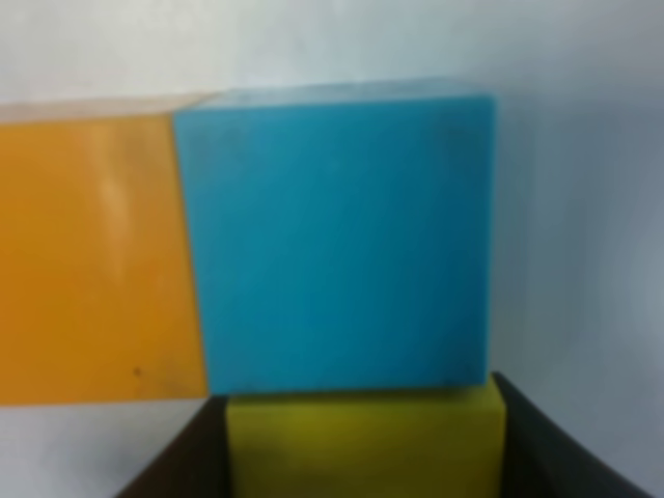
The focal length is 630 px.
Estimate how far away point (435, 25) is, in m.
0.125
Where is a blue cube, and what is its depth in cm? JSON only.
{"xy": [337, 239], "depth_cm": 8.7}
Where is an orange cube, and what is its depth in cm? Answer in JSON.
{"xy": [99, 260], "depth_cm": 9.4}
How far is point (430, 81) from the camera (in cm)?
12.4
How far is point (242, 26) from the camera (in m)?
0.125
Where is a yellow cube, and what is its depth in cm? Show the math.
Position in the image: (362, 445)
Edge pixels: (227, 436), (504, 436)
Apparent size = 504 - 227 = 277 px
Actual size ~ 4.4 cm
Distance from the camera = focal length * actual size / apparent size = 630 * 4.4 / 277 = 10.0 cm
